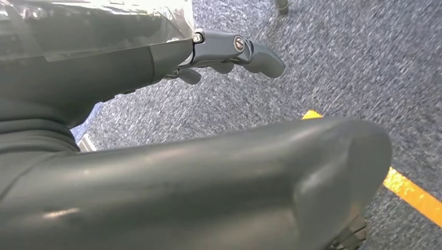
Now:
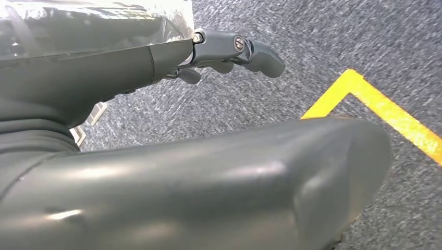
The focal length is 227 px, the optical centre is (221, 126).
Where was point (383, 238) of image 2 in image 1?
out of view
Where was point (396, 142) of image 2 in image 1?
hidden
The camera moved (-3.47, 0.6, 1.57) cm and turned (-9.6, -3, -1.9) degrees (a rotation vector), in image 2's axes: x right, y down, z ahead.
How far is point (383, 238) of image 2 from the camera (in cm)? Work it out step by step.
In image 1: out of view, so can't triangulate
Estimated depth ~ 41.4 cm
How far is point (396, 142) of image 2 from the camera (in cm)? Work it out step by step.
In image 1: hidden, so can't triangulate
Estimated depth ~ 41.0 cm
